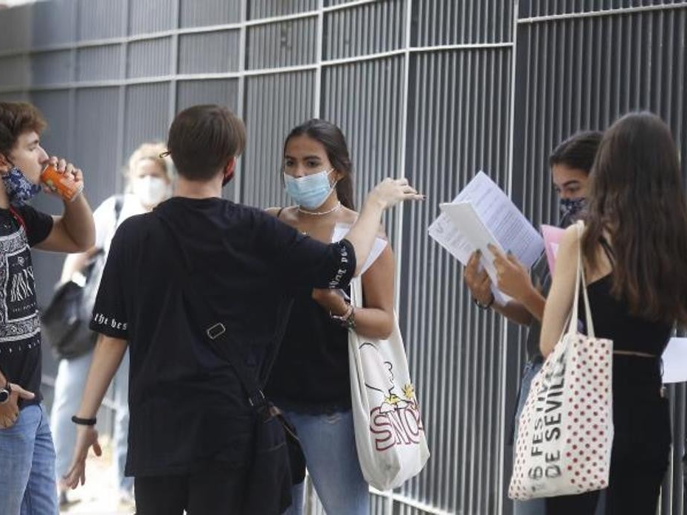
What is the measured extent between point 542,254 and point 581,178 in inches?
18.4

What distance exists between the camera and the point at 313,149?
33.1 feet

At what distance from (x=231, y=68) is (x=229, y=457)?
874 cm

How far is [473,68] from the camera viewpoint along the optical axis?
43.5 feet

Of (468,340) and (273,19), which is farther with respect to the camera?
(273,19)

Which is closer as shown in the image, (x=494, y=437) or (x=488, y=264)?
(x=488, y=264)

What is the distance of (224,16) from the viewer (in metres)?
17.3

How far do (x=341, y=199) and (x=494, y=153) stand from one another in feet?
9.06

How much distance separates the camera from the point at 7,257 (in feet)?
30.9

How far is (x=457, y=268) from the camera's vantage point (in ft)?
43.8

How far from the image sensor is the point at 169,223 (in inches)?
338

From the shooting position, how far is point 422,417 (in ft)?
46.1

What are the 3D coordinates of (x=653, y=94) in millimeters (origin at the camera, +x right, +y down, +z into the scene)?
(1148, -606, 11175)

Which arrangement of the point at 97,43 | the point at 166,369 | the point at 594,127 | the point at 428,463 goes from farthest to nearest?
the point at 97,43 > the point at 428,463 > the point at 594,127 > the point at 166,369

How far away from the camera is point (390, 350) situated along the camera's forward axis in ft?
32.4

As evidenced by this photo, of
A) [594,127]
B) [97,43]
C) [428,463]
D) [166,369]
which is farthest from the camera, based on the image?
[97,43]

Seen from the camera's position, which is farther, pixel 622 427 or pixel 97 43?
pixel 97 43

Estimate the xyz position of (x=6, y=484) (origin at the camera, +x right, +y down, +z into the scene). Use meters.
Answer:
(-1.05, 0.71, 9.40)

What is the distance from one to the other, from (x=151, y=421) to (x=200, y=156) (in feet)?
2.54

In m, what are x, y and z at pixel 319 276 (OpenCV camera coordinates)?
(-0.07, 0.05, 8.71)

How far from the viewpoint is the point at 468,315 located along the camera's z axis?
43.5ft

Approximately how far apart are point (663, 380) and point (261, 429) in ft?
4.12

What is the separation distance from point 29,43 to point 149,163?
6.40 m
